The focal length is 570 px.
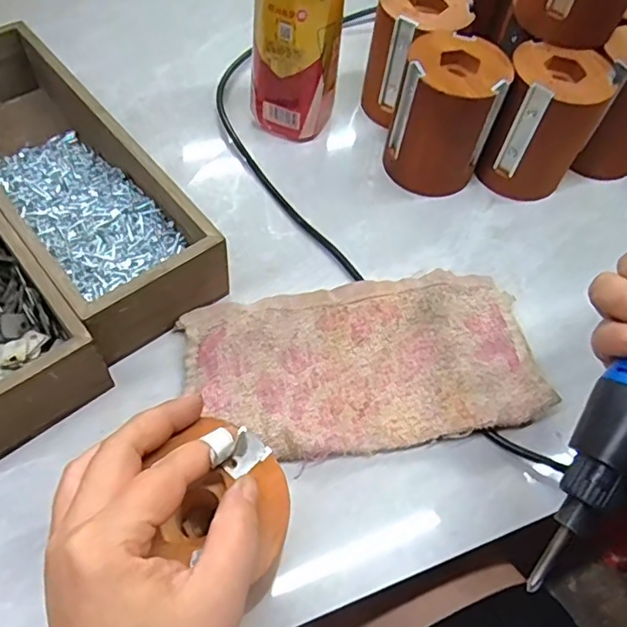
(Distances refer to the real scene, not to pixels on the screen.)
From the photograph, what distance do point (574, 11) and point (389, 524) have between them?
0.386 metres

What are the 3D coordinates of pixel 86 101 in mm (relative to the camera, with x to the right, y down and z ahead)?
(-166, -155, 416)

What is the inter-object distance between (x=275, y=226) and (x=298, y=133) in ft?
0.323

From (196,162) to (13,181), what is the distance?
139 millimetres

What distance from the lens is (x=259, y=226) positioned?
0.449 meters

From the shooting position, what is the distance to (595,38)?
43.9 cm

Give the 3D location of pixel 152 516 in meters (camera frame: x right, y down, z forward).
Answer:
(-0.058, 0.073, 0.203)

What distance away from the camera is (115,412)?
360 mm

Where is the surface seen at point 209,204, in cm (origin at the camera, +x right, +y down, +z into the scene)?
(-8.4, -8.7, 45.5)

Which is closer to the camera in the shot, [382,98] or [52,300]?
[52,300]

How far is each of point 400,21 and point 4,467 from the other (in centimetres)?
42.2

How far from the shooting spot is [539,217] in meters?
0.478

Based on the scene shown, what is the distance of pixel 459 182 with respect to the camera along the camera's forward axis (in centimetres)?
47.3

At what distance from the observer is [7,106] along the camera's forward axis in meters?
0.488

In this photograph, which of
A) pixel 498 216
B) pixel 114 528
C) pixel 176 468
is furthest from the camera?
pixel 498 216

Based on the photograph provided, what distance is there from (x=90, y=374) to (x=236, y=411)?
89 millimetres

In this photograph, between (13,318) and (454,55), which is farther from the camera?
(454,55)

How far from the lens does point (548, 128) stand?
1.410ft

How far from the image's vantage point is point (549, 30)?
433mm

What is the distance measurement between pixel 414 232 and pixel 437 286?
0.066 meters

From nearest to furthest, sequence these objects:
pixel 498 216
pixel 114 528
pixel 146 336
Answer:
pixel 114 528
pixel 146 336
pixel 498 216

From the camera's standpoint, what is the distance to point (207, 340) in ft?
1.240

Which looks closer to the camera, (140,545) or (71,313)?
(140,545)
